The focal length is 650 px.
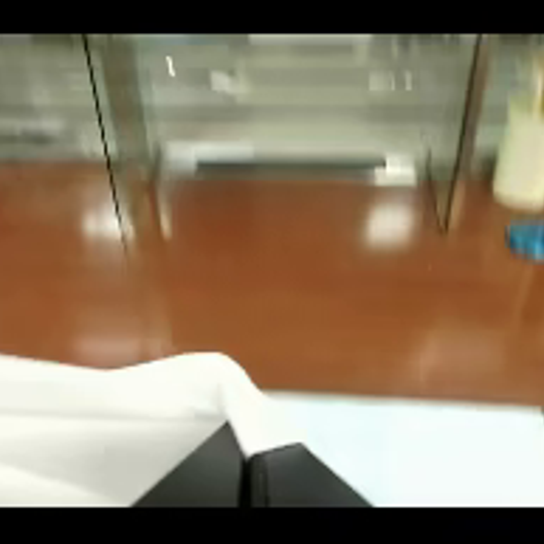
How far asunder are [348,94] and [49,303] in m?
0.627

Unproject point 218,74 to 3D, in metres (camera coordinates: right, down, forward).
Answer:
(-0.094, -0.345, 1.150)

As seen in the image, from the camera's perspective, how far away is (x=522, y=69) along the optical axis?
3.527 ft

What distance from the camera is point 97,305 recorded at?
87.0 centimetres

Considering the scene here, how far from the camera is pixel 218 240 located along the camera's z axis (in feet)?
3.328

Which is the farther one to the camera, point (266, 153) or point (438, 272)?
point (266, 153)

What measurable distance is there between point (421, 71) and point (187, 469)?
3.516 feet

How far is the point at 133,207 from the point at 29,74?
317 millimetres

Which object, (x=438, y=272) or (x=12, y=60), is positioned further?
(x=12, y=60)

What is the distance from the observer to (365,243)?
3.296 ft

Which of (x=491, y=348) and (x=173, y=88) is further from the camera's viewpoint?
(x=173, y=88)

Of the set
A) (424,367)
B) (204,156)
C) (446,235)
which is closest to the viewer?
(424,367)

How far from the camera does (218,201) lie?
43.91 inches

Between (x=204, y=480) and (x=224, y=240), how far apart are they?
88.1 centimetres

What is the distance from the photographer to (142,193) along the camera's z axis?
113.8 centimetres

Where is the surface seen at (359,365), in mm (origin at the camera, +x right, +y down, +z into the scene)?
(105, 112, 780)

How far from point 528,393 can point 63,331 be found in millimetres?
570

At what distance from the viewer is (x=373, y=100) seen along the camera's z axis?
45.43 inches

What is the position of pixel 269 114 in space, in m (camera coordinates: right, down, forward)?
(-0.006, -0.285, 1.186)

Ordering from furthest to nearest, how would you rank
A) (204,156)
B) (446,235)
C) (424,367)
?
(204,156) → (446,235) → (424,367)

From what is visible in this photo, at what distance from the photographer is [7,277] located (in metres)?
0.930

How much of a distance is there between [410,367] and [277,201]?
43.9 cm

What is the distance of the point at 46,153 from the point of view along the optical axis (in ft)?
4.116
